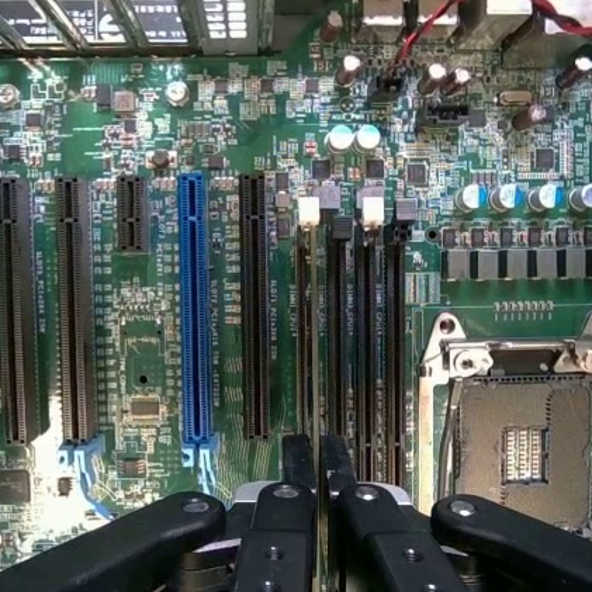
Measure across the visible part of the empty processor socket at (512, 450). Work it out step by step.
Real size ≈ 5.0 cm
Endpoints: (454, 449), (589, 453)
Size in pixels = sqrt((589 - 454)^2 + (453 - 449)^2) = 135 px
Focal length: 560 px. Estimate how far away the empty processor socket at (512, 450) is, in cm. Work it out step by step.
Depth = focal length * real size / size in pixels = 560 * 5.0 / 135 = 20.7 cm
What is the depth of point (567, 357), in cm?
19.8
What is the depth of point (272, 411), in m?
0.198
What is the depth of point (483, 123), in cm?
19.6
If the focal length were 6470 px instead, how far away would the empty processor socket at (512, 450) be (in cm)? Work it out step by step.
Depth = focal length * real size / size in pixels = 6470 * 5.0 / 135 = 239.6 cm
